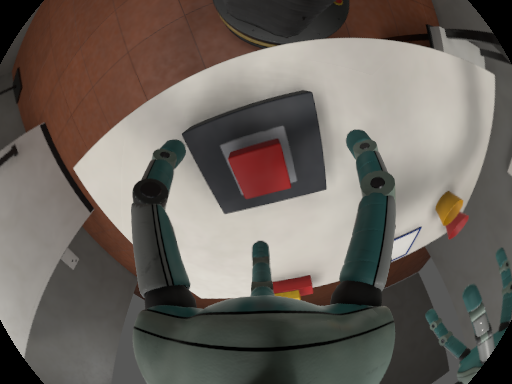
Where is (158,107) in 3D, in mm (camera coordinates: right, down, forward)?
(-122, -106, 174)

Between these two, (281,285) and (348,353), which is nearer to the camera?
(348,353)

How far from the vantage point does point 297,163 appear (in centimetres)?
19.0

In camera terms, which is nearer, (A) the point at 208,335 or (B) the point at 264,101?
(A) the point at 208,335

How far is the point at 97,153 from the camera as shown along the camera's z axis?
20.4 cm

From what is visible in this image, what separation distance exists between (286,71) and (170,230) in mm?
186

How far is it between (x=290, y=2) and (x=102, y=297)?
10.834ft

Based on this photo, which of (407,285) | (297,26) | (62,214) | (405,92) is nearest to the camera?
(405,92)

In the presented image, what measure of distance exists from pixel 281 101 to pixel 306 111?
27 mm

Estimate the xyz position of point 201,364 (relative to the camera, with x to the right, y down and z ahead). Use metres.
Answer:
(-0.009, 0.029, 0.017)

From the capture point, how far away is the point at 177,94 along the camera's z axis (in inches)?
6.57

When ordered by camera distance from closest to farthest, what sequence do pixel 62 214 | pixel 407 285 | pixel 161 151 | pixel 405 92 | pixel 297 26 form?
pixel 161 151
pixel 405 92
pixel 297 26
pixel 62 214
pixel 407 285

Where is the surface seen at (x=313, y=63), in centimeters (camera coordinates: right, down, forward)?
(6.4, -14.2, 14.6)

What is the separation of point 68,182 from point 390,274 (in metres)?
4.965

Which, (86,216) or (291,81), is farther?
(86,216)

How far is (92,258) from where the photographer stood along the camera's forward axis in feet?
5.152

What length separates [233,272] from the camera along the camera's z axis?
15.77 inches

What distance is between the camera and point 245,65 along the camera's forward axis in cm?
15.1

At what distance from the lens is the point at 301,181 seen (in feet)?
0.670

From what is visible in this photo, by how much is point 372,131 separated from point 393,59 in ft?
0.367

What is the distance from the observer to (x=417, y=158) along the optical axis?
20.6 centimetres

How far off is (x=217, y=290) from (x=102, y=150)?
499 mm

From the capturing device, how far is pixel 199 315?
0.028 meters
